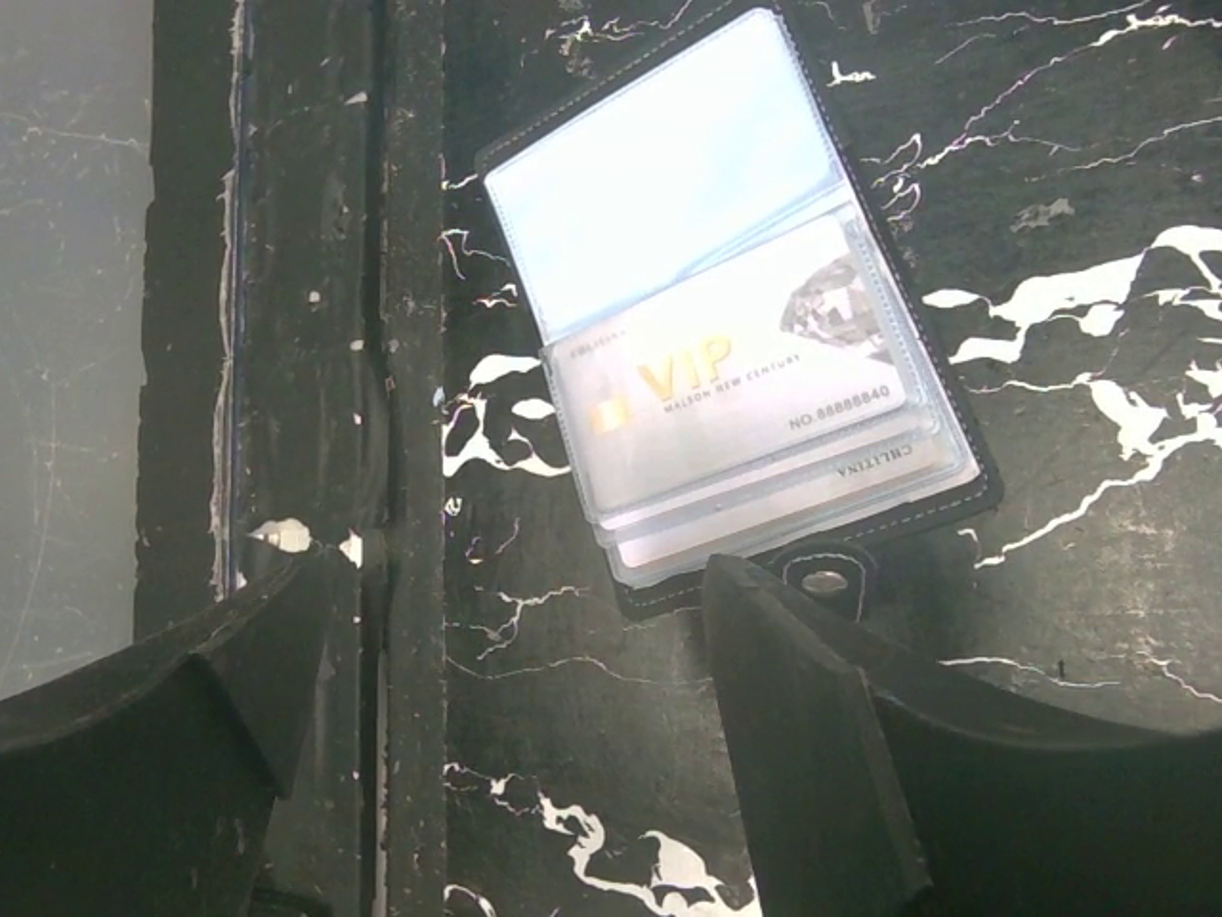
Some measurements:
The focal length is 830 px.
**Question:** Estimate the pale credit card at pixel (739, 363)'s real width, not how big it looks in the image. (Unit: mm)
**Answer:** Best guess: 53 mm.

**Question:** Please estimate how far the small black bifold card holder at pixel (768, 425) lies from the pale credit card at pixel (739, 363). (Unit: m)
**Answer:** About 0.02 m apart.

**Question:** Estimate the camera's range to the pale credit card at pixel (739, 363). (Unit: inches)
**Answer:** 9 in from the camera.

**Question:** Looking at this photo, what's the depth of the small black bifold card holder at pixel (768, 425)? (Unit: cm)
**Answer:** The camera is 21 cm from the small black bifold card holder at pixel (768, 425).

